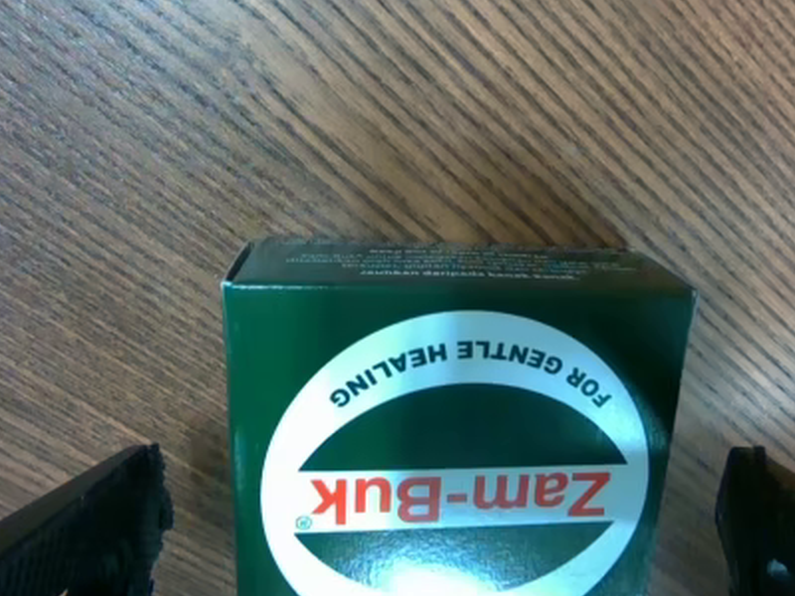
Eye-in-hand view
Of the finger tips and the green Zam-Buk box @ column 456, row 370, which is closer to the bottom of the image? the finger tips
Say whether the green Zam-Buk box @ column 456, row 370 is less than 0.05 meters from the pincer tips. yes
